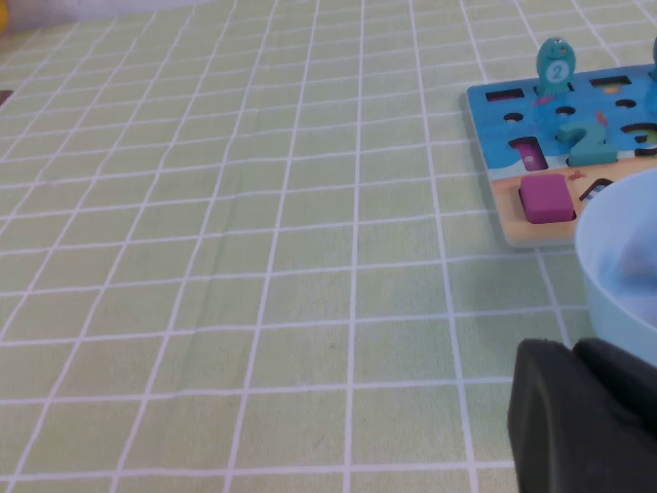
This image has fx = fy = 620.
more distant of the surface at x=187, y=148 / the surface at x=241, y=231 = The surface at x=187, y=148
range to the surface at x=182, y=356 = 30 cm
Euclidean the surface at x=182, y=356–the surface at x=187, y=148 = 21 cm
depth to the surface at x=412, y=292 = 31 cm
